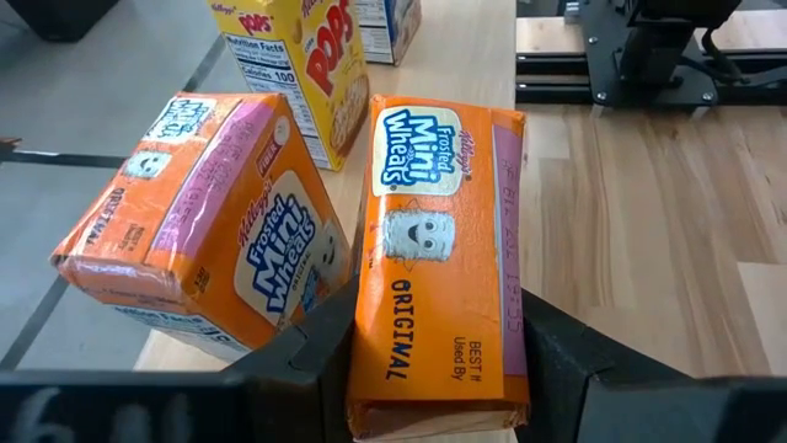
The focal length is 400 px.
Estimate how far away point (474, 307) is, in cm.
7.3
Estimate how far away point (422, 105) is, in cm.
8.9
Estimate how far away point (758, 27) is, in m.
0.506
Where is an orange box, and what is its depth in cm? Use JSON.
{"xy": [438, 371], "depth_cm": 7.0}
